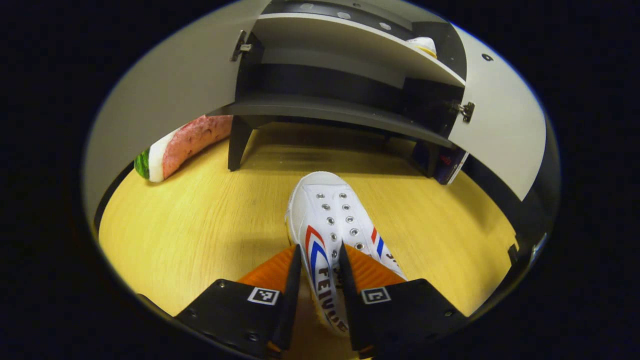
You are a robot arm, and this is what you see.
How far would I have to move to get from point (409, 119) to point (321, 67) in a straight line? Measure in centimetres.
29.8
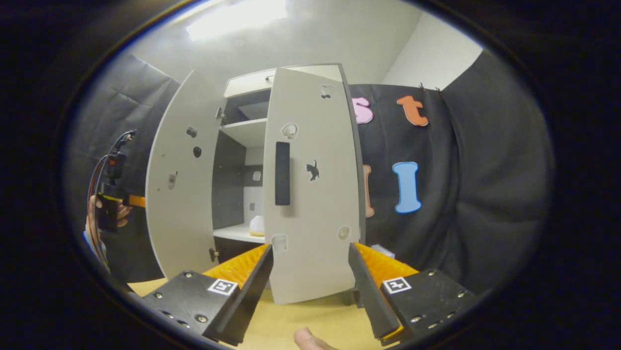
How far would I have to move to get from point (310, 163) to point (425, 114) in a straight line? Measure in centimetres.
95.4
